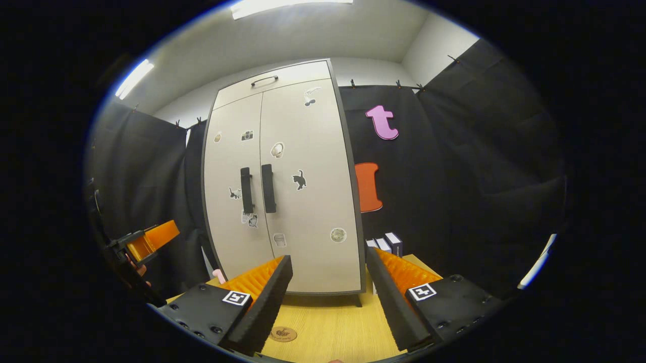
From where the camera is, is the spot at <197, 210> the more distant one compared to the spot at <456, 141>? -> yes
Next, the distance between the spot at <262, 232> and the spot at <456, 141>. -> 1.168 m
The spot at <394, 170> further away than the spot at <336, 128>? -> yes
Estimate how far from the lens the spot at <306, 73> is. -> 0.472 m
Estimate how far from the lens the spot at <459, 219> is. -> 0.735 m
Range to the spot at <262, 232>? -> 0.433 m
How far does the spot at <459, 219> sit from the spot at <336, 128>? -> 0.987 m
